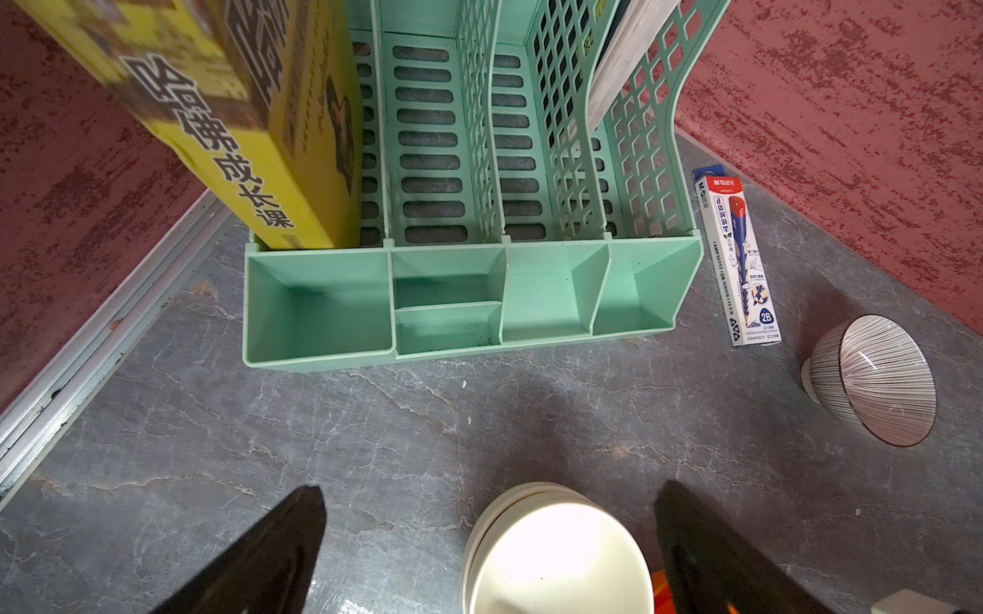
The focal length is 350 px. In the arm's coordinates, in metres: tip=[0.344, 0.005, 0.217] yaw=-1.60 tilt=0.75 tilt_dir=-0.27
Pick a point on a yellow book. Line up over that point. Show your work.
Yellow book: pixel (240, 122)
Where the gripper would land: (437, 432)
Offset right in the image ≈ -0.083 m
Offset up in the image ≈ 0.112 m
Image right, in the arm's axes = (cos(yaw), sin(yaw)) = (cos(-1.60), sin(-1.60)) = (-0.029, -1.000)
Image up, in the arm's axes = (-sin(yaw), cos(yaw)) = (1.000, -0.029)
Move = offset right × image right + offset up × image up = -0.083 × (-0.029, -1.000) + 0.112 × (1.000, -0.029) = (0.114, 0.080) m
Target = tip + move = (0.344, 0.005) + (0.114, 0.080) = (0.458, 0.085) m
Length of the move = √(0.114² + 0.080²) = 0.139 m
Lined up to begin with (within 0.02 m)? 0.139 ≥ 0.02, so no
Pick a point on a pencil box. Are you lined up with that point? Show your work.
Pencil box: pixel (737, 259)
Where the gripper would land: (437, 432)
Offset right in the image ≈ 0.317 m
Offset up in the image ≈ 0.160 m
Image right, in the arm's axes = (cos(yaw), sin(yaw)) = (cos(-1.60), sin(-1.60)) = (-0.029, -1.000)
Image up, in the arm's axes = (-sin(yaw), cos(yaw)) = (1.000, -0.029)
Move = offset right × image right + offset up × image up = 0.317 × (-0.029, -1.000) + 0.160 × (1.000, -0.029) = (0.151, -0.322) m
Target = tip + move = (0.344, 0.005) + (0.151, -0.322) = (0.495, -0.317) m
Length of the move = √(0.151² + (-0.322)²) = 0.356 m
Lined up (within 0.02 m)? 0.356 ≥ 0.02, so no
